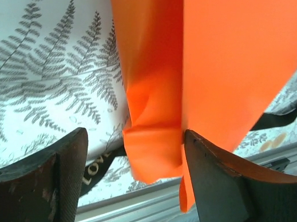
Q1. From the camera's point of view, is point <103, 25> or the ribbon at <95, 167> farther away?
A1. ribbon at <95, 167>

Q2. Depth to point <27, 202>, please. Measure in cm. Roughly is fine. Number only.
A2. 7

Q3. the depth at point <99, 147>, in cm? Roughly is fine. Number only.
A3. 21

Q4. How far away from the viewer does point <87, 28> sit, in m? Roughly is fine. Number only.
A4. 0.15

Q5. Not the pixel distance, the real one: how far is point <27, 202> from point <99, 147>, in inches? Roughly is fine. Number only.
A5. 6

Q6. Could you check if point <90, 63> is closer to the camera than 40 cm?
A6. yes

